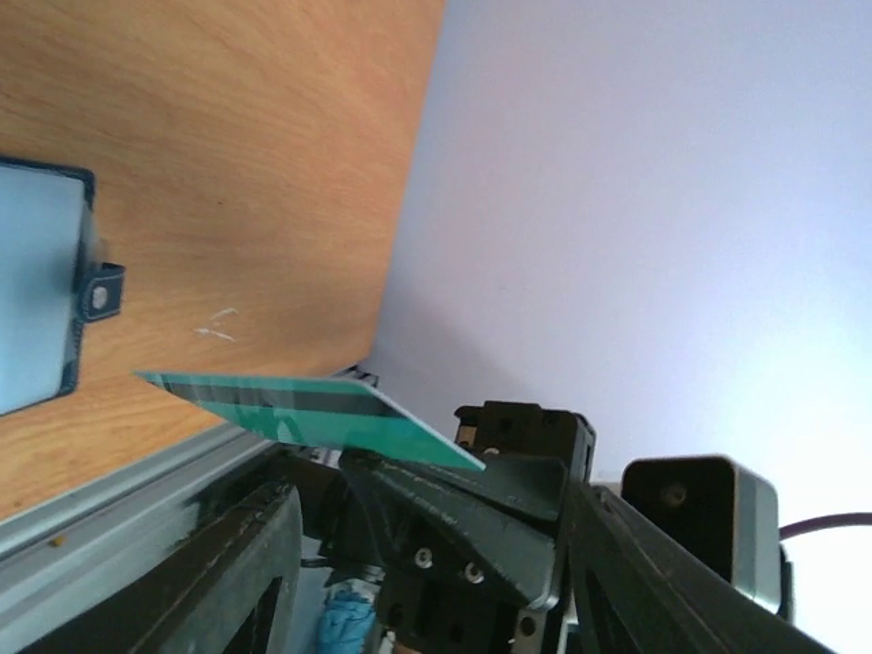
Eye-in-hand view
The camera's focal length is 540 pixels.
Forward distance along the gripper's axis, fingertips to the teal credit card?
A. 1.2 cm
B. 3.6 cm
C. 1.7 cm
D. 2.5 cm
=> B. 3.6 cm
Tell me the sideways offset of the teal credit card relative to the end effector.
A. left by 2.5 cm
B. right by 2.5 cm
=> A. left by 2.5 cm
